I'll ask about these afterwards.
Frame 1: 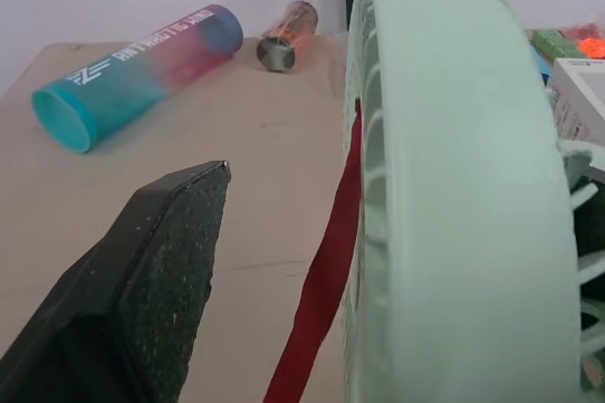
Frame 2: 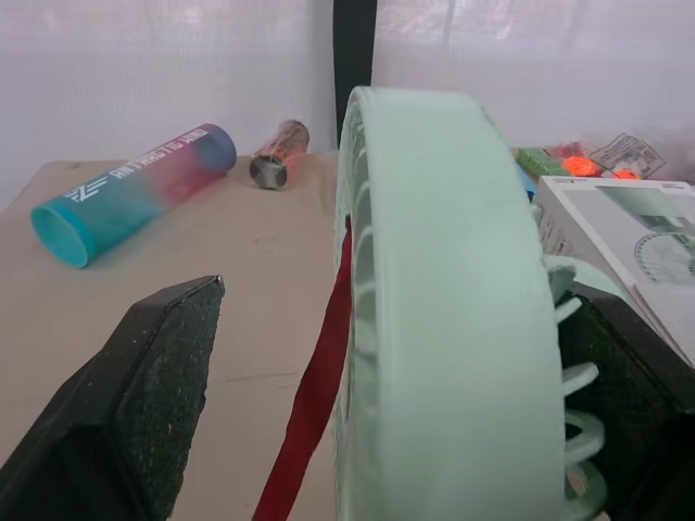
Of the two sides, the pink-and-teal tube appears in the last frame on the left.
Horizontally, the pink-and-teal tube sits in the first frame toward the left.
